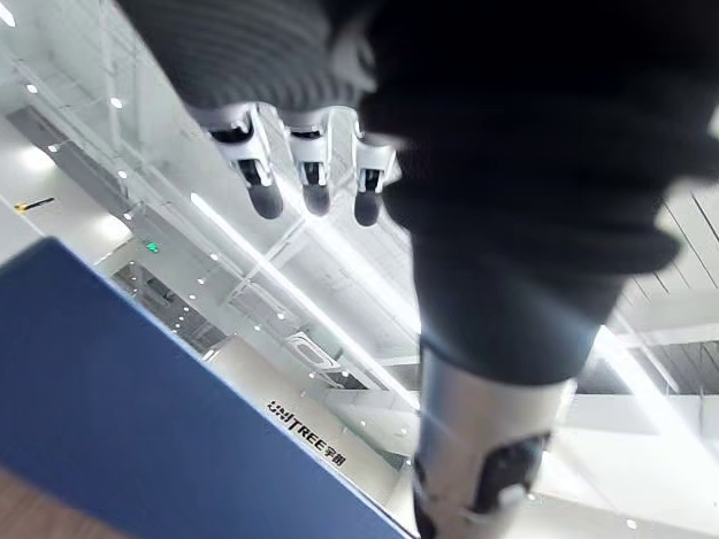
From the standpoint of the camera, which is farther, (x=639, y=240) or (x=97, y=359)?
(x=97, y=359)

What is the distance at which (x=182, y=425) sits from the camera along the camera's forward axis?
0.098 metres

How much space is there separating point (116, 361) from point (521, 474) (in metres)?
0.110

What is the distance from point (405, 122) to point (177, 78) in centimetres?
4.4

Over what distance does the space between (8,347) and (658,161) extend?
0.533 feet

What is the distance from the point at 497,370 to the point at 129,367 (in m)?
0.103

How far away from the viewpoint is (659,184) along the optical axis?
0.044 m

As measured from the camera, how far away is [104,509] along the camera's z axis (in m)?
0.097

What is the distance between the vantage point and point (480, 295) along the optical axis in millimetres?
50

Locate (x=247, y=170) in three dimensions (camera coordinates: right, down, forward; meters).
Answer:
(-0.045, -0.040, 0.141)

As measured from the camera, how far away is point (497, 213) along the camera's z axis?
46 millimetres

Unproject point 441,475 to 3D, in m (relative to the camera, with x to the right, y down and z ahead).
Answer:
(0.015, 0.038, 0.063)

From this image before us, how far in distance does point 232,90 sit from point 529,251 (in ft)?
0.184

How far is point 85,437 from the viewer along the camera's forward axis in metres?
0.104

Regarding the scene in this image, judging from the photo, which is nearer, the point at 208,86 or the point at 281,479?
the point at 208,86

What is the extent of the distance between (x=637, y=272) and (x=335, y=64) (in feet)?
0.193

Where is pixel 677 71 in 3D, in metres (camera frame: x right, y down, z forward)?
(0.035, -0.022, 0.038)

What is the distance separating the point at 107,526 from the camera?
9.6 centimetres

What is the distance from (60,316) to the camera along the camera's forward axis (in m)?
0.105

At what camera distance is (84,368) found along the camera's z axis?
0.104m
